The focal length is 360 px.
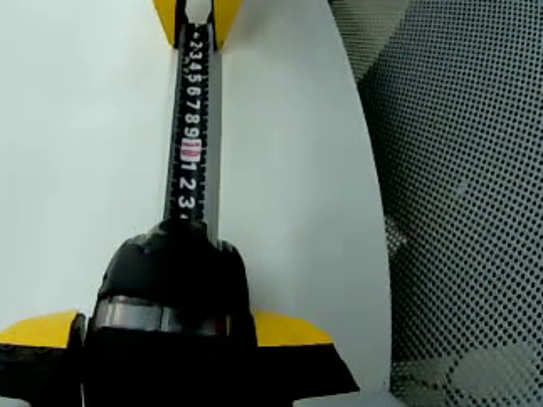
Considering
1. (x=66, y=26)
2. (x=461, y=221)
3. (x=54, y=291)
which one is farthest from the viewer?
(x=66, y=26)

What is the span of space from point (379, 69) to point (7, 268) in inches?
11.57

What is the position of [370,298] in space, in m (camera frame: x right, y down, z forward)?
(0.057, 0.053, 0.189)

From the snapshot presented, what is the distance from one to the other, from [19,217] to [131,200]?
6.8 centimetres

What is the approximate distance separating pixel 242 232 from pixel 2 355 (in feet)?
0.442

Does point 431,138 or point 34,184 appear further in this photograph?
point 431,138

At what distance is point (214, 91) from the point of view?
21.7 cm

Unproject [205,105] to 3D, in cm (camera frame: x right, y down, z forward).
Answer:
(-3.9, -6.0, 21.0)

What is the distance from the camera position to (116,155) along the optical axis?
0.628 ft

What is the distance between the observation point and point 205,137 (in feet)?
0.664

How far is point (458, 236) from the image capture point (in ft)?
0.644

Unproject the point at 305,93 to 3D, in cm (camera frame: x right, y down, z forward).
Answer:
(2.5, -7.3, 23.5)

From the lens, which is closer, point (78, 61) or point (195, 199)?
point (195, 199)

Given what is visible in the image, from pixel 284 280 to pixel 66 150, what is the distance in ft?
0.482

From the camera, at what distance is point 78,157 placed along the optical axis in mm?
186

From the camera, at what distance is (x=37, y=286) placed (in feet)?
0.501

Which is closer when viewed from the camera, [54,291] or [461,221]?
[54,291]

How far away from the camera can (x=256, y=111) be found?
0.221 metres

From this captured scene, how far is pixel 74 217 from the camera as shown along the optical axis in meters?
0.172

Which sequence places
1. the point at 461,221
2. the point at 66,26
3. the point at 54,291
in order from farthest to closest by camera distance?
the point at 66,26 → the point at 461,221 → the point at 54,291

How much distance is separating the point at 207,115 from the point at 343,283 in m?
0.126

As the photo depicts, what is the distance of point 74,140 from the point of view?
18.9 cm

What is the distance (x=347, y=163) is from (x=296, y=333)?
0.136 meters
